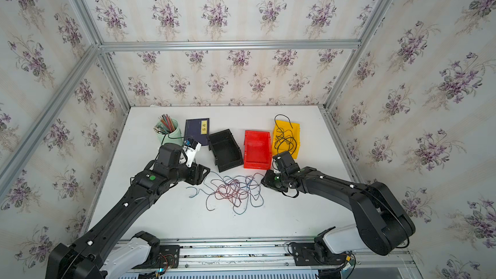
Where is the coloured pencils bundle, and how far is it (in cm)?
(165, 124), 97.8 cm
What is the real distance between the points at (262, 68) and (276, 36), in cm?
17.5
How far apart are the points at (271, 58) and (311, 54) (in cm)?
19.4
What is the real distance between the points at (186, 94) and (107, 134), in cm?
46.4
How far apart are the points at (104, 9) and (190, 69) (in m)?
0.434
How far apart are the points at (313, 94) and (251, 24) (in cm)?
56.6
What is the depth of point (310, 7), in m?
0.880
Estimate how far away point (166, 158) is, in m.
0.595
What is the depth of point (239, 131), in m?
1.127
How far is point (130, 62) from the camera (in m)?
1.065
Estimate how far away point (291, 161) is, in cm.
73.0
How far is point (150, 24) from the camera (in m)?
0.920
